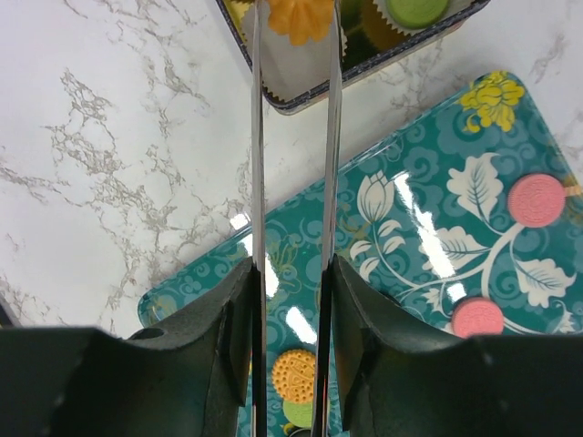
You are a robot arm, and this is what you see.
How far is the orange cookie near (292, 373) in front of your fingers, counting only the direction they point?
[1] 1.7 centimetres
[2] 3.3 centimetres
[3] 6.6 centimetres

[1]

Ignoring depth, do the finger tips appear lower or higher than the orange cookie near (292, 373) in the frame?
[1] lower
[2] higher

[2]

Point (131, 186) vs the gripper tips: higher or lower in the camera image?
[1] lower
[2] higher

[2]

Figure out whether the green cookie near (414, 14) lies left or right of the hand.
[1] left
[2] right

[2]

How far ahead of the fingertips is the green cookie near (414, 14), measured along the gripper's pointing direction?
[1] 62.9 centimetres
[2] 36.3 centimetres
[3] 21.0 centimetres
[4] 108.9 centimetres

[3]

